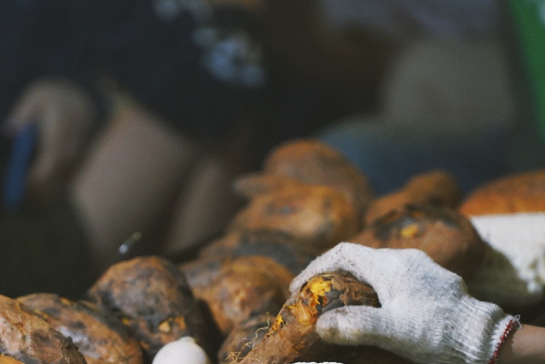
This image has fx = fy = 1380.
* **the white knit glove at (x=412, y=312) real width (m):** 0.084
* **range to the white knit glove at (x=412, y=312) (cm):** 115.8
